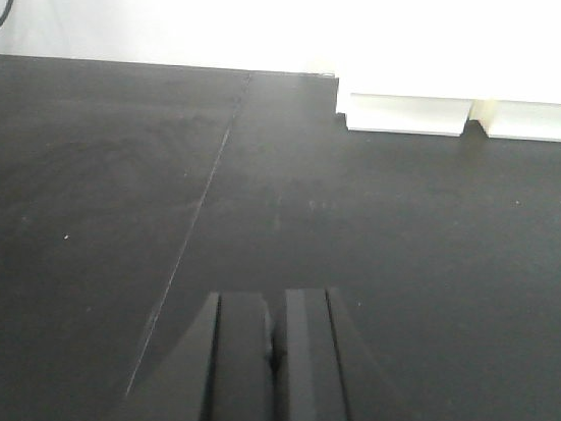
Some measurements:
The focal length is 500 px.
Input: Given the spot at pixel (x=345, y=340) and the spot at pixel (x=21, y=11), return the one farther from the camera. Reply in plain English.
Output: The spot at pixel (x=21, y=11) is further.
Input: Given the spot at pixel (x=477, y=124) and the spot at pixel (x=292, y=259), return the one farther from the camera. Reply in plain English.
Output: The spot at pixel (x=477, y=124) is further.
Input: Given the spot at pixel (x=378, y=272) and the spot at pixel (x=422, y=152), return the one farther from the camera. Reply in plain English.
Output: The spot at pixel (x=422, y=152) is further.
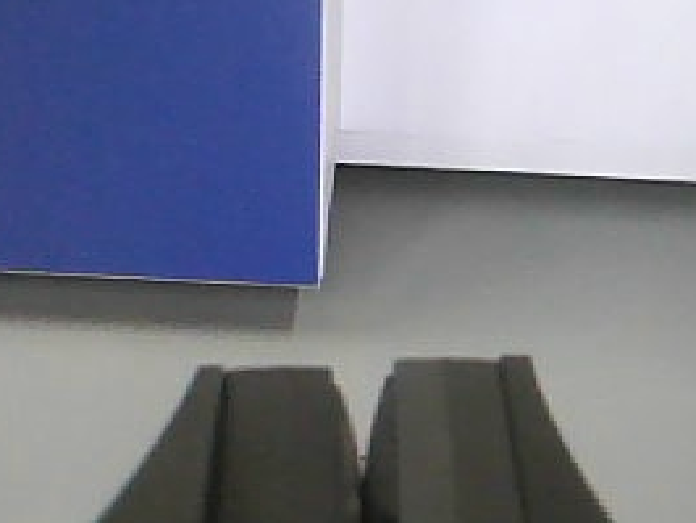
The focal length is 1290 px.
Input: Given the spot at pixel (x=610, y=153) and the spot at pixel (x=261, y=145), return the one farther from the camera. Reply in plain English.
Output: The spot at pixel (x=610, y=153) is further.
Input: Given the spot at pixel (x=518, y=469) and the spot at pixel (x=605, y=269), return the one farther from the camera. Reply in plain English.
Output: The spot at pixel (x=605, y=269) is further.
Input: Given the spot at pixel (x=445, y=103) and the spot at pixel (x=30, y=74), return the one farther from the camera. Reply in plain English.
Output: The spot at pixel (x=445, y=103) is further.
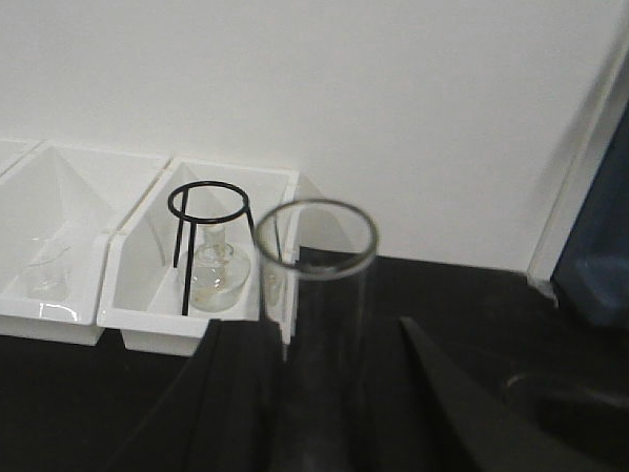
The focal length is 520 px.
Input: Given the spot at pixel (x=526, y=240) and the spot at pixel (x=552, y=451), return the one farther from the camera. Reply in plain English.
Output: The spot at pixel (x=526, y=240) is further.
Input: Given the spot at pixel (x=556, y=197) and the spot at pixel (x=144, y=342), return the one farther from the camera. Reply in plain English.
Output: The spot at pixel (x=556, y=197) is further.
